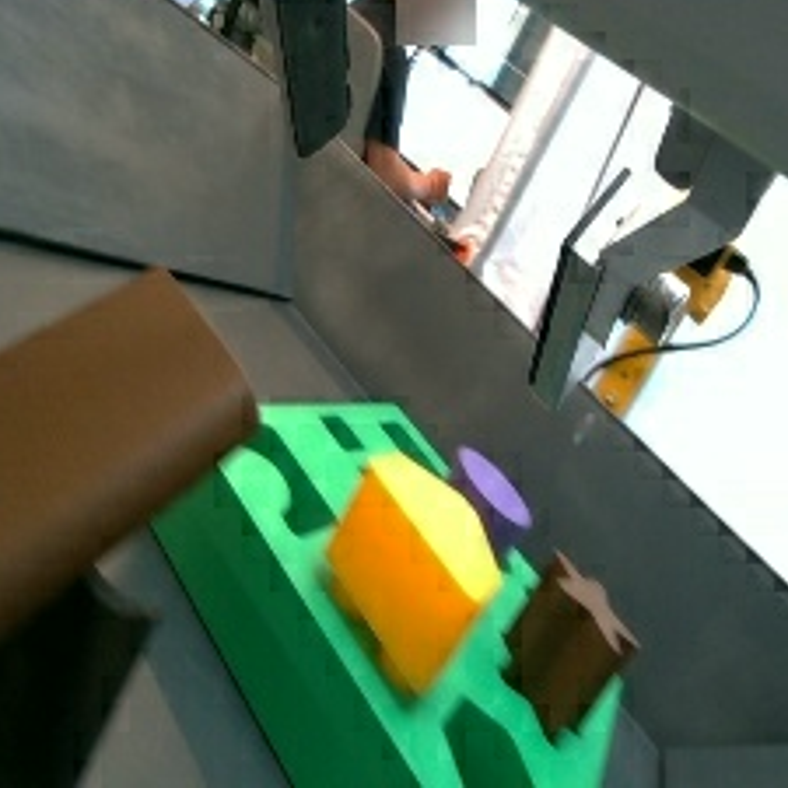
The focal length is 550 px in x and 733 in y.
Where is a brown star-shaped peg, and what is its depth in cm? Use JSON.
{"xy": [565, 642], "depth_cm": 27.9}
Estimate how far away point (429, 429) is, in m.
0.565
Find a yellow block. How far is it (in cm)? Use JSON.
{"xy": [408, 555], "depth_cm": 22.2}
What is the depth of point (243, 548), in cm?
24.7
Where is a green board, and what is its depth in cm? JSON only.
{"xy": [250, 541], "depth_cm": 24.5}
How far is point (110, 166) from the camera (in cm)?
43.9
